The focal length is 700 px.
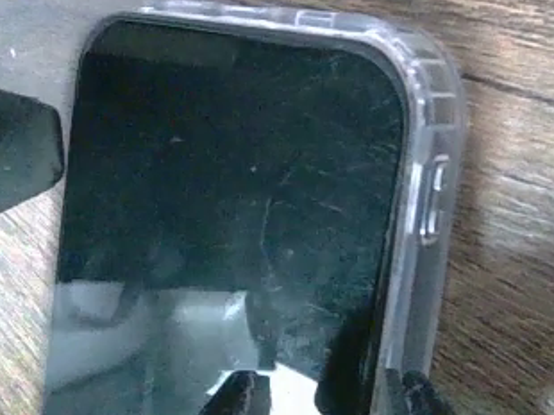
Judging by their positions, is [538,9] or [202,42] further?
[202,42]

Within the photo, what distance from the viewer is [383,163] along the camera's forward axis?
93 mm

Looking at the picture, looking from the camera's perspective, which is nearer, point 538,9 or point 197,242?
point 538,9

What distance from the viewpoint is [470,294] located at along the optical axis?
9.7 centimetres

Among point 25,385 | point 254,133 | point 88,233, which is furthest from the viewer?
point 25,385

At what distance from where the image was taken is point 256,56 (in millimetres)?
106

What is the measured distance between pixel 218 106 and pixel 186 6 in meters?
0.023

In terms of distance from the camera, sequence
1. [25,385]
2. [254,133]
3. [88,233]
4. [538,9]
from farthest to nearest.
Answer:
[25,385] > [88,233] > [254,133] > [538,9]

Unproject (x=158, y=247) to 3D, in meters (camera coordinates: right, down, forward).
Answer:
(-0.021, 0.007, 0.124)

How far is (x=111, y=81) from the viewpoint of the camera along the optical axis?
0.422ft

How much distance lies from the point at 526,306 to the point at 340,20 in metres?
0.047

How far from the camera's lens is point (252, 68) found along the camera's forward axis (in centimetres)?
10.7

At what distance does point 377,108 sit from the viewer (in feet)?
0.305

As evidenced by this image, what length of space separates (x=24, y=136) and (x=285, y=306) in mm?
63

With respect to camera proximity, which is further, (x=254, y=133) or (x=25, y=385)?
(x=25, y=385)

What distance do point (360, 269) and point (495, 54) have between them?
34mm

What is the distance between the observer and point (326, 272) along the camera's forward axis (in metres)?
0.100

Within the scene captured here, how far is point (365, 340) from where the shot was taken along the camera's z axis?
9.6cm

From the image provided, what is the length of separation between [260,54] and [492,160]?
38 mm

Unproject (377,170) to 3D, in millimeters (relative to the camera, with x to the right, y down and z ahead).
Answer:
(14, -5, 93)

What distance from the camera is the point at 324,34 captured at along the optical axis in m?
0.098

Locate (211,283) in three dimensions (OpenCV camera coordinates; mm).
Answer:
(-10, 12, 116)

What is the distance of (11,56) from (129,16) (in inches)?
3.16
